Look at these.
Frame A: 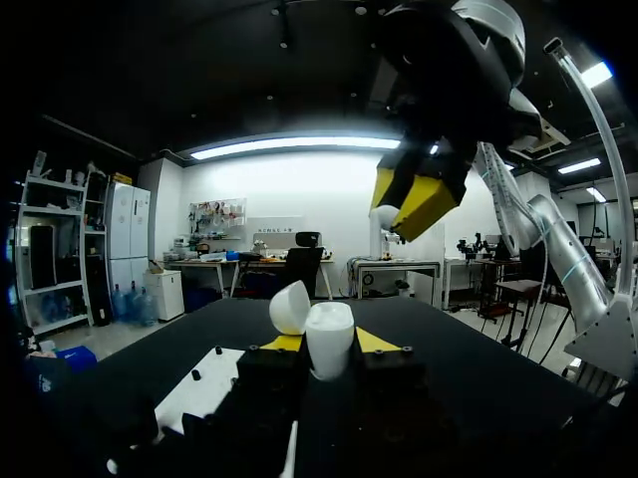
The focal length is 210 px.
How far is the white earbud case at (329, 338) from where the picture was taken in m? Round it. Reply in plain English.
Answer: Estimated at 0.1 metres.
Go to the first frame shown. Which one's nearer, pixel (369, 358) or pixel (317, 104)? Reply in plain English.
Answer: Going with pixel (369, 358).
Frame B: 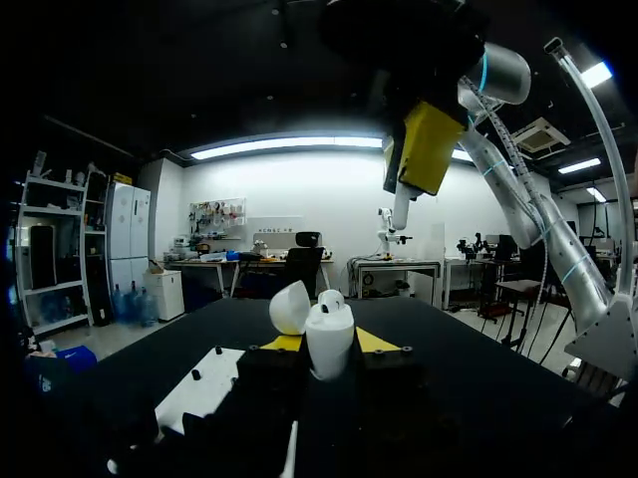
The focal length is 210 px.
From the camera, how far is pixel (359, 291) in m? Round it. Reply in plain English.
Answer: 2.4 metres, roughly.
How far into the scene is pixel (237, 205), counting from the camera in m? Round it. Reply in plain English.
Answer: Maybe 3.1 metres.
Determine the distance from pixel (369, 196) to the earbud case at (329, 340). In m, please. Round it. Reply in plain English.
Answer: They're about 3.2 metres apart.
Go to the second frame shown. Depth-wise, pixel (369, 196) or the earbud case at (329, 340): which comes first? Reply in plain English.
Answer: The earbud case at (329, 340) is nearer the lens.
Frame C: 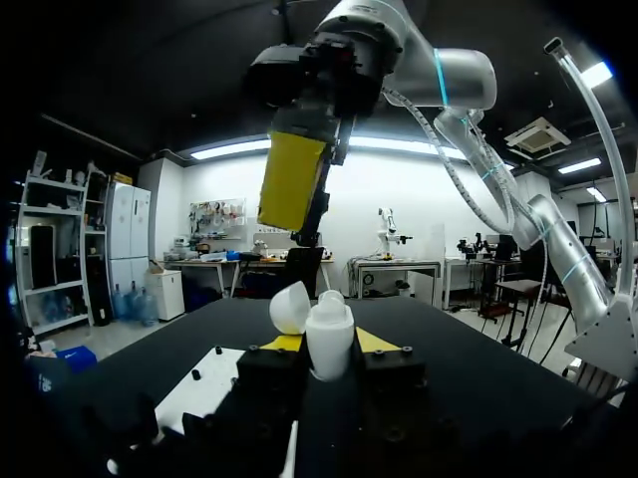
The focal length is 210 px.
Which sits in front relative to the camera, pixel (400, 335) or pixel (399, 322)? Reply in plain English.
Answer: Pixel (400, 335) is nearer the lens.
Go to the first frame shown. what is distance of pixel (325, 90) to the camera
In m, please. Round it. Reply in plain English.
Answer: About 2.4 metres.
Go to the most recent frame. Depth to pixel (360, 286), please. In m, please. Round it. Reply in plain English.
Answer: Pixel (360, 286) sits about 2.4 metres away.
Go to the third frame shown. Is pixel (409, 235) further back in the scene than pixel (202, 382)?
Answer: Yes
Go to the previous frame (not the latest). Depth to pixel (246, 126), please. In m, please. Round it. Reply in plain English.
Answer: About 2.8 metres from the camera.
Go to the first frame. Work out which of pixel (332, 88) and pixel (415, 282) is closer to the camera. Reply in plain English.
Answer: Pixel (332, 88) is nearer the lens.
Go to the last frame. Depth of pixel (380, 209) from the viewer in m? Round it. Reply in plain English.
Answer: It's about 2.8 metres away.
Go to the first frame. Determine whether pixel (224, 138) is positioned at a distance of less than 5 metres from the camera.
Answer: Yes
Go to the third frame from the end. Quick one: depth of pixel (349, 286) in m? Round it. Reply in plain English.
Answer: 3.0 metres from the camera.
